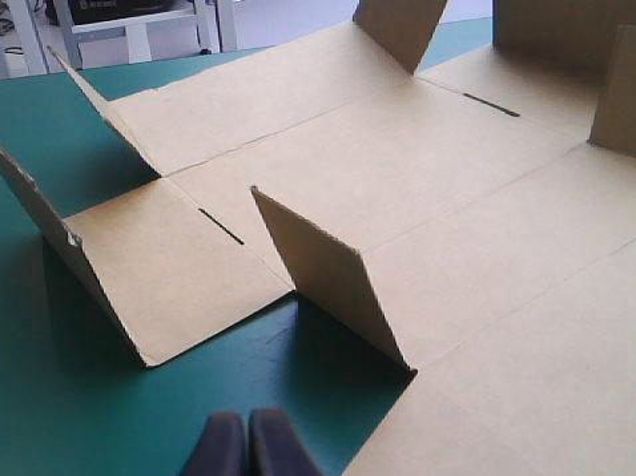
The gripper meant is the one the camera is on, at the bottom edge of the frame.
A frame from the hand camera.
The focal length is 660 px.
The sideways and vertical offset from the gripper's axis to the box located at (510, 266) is 16.7 cm right and 6.1 cm down.
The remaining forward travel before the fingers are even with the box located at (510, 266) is 28.2 cm.
